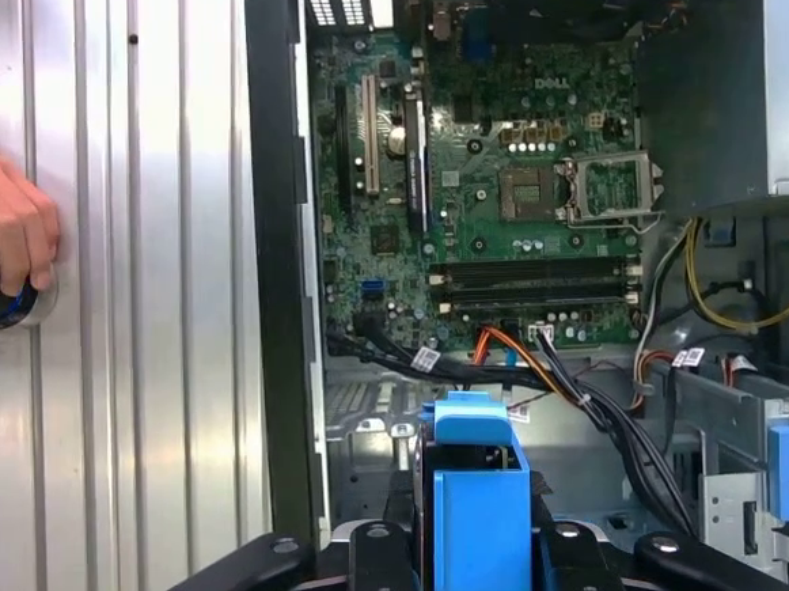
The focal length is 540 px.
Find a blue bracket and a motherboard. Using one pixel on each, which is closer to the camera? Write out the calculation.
Blue bracket: pixel (481, 504), depth ≈ 11.5 cm
Motherboard: pixel (488, 189), depth ≈ 41.8 cm
Comparison: 11.5 < 41.8
Answer: blue bracket
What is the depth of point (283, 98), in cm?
25.3
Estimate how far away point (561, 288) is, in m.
0.412
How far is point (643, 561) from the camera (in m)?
0.109
